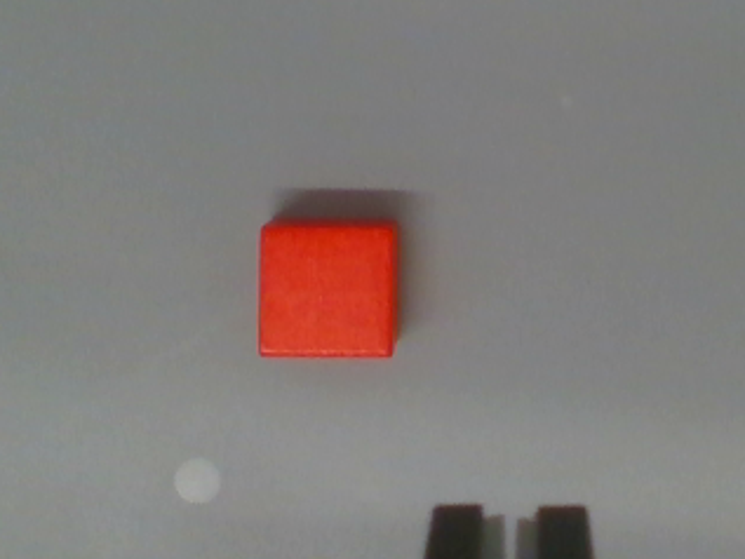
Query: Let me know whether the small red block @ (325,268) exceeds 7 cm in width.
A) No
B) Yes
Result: A
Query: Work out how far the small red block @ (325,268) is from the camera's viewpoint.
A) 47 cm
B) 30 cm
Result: A
